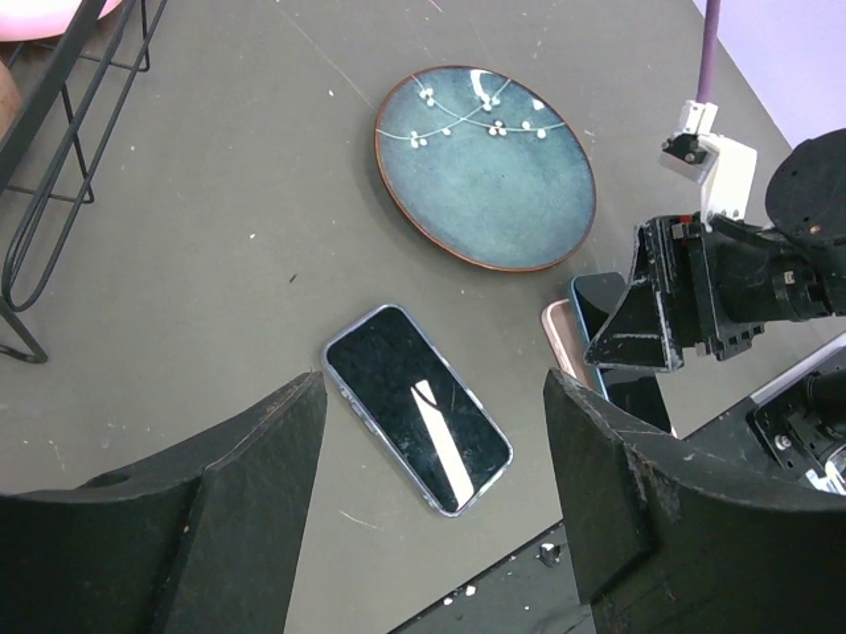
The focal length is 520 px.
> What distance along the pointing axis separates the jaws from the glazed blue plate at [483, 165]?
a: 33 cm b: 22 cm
a: 33 cm
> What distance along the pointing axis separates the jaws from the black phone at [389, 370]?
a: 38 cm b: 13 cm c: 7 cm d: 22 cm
b: 13 cm
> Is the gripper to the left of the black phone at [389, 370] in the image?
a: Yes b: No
b: No
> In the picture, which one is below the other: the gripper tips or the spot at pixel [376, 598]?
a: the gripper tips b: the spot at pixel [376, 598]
b: the spot at pixel [376, 598]
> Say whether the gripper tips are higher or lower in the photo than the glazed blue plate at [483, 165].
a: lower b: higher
a: lower
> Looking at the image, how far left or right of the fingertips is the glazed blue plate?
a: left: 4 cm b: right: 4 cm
b: right: 4 cm
